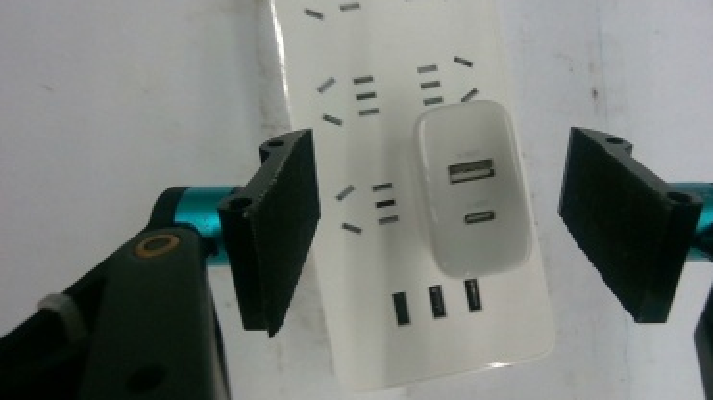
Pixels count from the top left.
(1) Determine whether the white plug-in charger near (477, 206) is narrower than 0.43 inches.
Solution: no
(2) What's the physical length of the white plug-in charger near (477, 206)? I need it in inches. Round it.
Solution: 2 inches
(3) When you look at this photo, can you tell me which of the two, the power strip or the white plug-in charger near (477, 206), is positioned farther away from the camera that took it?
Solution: the power strip
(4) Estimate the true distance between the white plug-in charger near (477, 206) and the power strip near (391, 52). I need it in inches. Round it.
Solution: 3 inches
